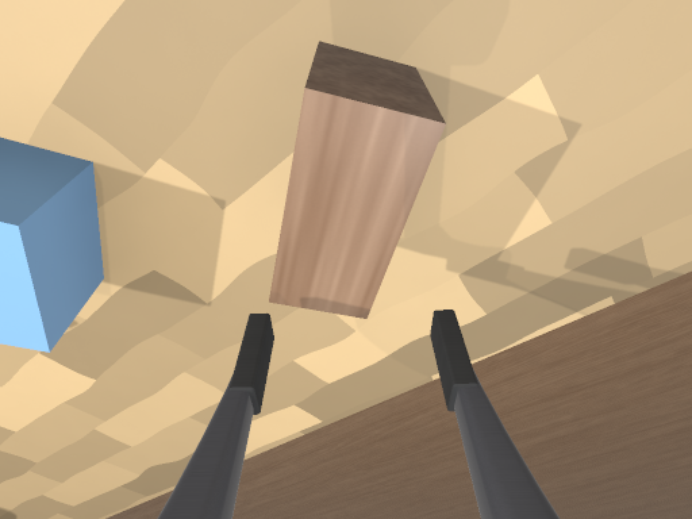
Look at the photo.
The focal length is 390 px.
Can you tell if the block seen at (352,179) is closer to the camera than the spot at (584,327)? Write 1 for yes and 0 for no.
1

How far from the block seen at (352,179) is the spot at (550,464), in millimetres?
2321

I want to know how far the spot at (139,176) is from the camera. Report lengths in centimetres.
18.7

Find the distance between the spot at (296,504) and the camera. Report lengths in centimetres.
228.0

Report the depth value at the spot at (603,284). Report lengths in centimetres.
22.8

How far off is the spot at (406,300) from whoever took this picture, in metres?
0.237

